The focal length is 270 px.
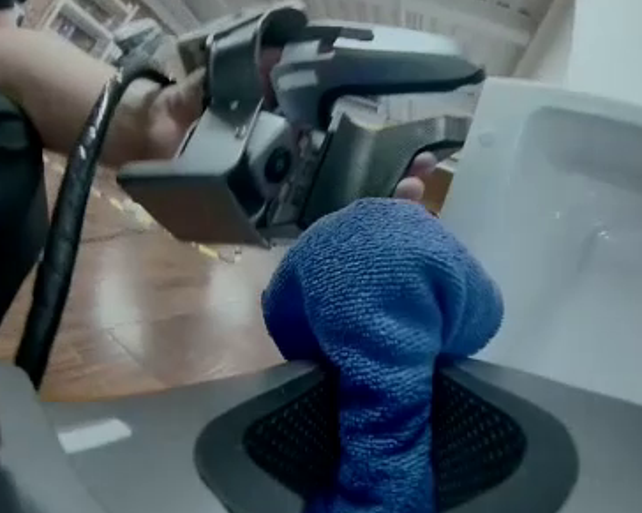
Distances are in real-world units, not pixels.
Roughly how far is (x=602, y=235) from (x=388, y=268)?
0.12 metres

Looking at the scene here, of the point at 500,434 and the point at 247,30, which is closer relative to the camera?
the point at 500,434

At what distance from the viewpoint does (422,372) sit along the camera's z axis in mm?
84

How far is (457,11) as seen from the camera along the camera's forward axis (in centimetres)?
168.5

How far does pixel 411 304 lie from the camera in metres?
0.08

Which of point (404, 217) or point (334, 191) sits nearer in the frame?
point (404, 217)

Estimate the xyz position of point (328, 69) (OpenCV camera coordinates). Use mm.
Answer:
(0, -74, 93)

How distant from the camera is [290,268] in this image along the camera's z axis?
0.10 meters

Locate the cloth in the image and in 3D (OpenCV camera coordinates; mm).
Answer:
(380, 309), at (18, 17, 84)

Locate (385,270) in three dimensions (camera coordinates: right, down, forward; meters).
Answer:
(0.020, 0.005, 0.083)

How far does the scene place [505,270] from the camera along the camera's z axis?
0.12 m

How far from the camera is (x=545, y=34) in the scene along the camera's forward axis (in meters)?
1.19

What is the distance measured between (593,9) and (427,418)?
113.4 cm

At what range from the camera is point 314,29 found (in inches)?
3.70

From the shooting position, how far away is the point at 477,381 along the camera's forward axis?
0.07 meters

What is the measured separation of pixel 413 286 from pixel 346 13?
3.77 m

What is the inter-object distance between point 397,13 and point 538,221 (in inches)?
131.32
